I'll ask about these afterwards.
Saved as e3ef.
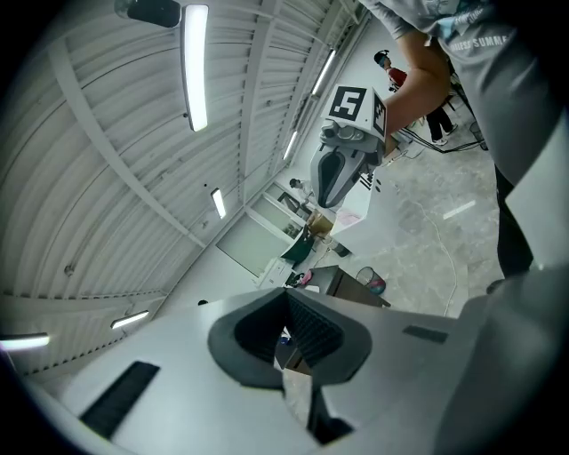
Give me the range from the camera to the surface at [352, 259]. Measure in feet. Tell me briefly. Maybe 6.6 feet.
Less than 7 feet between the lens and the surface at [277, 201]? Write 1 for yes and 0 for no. 0
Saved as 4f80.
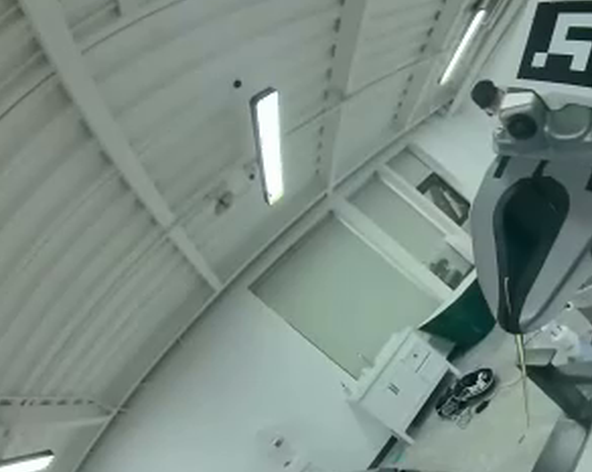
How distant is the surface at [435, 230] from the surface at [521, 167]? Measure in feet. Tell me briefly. Estimated: 14.6 feet.
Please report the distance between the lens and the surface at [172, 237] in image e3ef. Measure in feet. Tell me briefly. Roughly 7.3 feet.
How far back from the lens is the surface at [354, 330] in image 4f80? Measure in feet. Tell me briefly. 11.4 feet, roughly.
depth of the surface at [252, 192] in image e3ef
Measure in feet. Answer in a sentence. Its depth is about 15.0 feet.
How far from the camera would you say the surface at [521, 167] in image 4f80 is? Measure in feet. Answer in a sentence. The depth is 0.5 feet.
